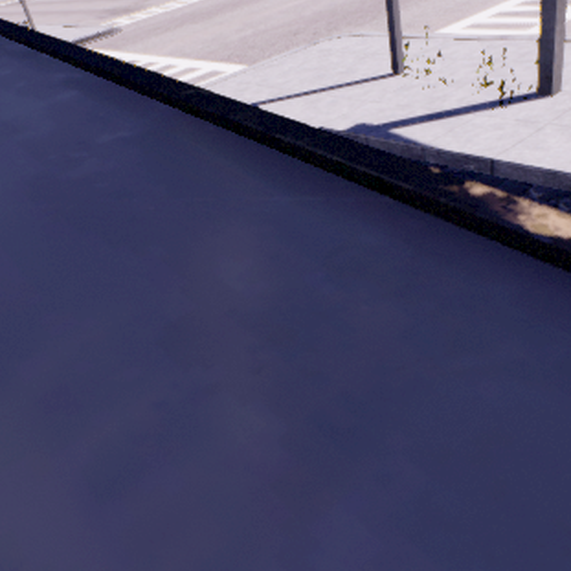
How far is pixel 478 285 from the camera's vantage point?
0.60 meters

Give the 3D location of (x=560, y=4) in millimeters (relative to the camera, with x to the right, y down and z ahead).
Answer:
(3894, -3988, 8475)

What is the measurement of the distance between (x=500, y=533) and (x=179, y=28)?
1070 inches

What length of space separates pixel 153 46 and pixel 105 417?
2406cm

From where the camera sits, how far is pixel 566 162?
723 centimetres

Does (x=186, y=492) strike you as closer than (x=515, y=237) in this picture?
Yes

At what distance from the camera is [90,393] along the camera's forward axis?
550 millimetres

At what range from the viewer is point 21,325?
649 millimetres

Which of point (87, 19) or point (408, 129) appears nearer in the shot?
point (408, 129)

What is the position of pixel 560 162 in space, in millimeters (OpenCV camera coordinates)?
(3342, -1497, 7264)

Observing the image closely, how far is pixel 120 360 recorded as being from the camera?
0.58m

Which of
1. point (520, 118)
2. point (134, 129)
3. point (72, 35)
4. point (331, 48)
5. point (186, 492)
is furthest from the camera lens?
point (72, 35)

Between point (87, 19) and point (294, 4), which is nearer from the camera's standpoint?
point (294, 4)

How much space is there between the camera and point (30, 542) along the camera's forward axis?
1.43ft

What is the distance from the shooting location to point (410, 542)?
1.31 feet

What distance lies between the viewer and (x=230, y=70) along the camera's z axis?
1625 cm

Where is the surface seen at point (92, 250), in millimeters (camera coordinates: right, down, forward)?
(-252, -45, 756)

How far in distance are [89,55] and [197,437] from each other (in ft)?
4.13

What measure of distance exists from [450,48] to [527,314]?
1343cm

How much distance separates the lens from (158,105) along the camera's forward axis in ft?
3.81

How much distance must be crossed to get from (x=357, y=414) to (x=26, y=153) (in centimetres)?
85

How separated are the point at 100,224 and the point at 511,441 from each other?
59cm

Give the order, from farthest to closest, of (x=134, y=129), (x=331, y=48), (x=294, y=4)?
(x=294, y=4), (x=331, y=48), (x=134, y=129)
